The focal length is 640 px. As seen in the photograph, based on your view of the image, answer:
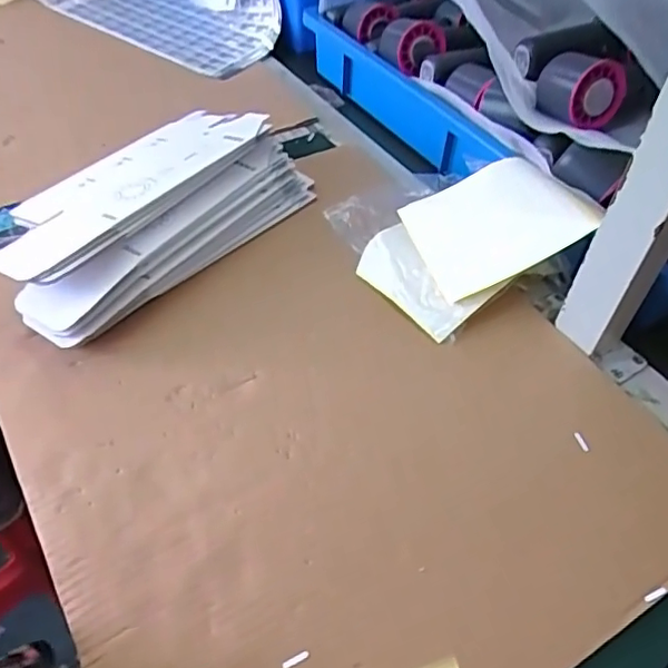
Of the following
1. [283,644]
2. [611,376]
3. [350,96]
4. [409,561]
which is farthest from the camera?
[350,96]

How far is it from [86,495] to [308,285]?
9.64 inches

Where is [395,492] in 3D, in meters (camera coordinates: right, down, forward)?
(0.042, 0.107, 0.432)

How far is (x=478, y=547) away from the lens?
1.350ft

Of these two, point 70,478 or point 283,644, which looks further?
point 70,478

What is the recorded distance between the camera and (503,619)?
38.3 cm

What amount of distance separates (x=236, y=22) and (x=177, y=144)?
15.38 inches

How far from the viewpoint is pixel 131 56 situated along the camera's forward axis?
0.89 metres

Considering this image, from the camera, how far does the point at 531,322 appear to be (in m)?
0.54

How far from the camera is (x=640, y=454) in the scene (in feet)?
1.51

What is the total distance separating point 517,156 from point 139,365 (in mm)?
379

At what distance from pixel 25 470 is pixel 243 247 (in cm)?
25.7

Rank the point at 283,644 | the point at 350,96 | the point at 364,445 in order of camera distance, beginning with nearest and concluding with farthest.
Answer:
the point at 283,644
the point at 364,445
the point at 350,96

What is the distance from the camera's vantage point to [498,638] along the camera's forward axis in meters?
0.38

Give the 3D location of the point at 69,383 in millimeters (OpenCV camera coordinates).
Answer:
(-199, 37, 480)

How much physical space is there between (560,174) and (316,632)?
1.385 ft

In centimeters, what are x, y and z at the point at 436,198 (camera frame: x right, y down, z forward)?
(9.4, -12.4, 58.3)

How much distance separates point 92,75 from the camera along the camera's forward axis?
896mm

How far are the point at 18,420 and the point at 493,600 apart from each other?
0.34 metres

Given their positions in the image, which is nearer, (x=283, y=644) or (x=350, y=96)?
(x=283, y=644)

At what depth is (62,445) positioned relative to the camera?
44.0 centimetres

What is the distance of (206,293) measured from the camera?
0.55 metres
